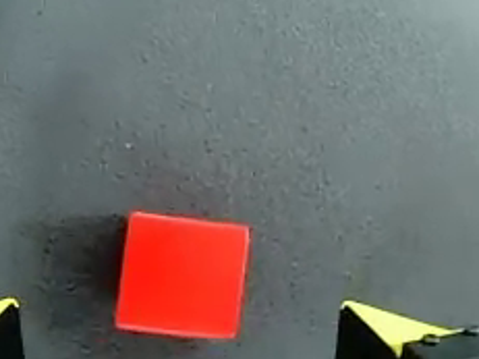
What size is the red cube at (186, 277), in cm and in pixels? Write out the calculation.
Physical size ≈ 3.1 cm
Endpoints: (121, 270), (245, 285)
Size in the image = √((245 - 121)² + (285 - 270)²) = 125 px
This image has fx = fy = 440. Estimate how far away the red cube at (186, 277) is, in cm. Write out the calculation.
Depth = focal length · physical size / size in the image = 440 · 3.1 / 125 = 10.9 cm
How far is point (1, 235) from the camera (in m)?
0.125
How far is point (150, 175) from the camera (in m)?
0.136
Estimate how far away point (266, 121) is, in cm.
14.6
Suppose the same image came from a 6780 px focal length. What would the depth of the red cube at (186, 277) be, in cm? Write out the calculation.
Depth = focal length · physical size / size in the image = 6780 · 3.1 / 125 = 168.1 cm
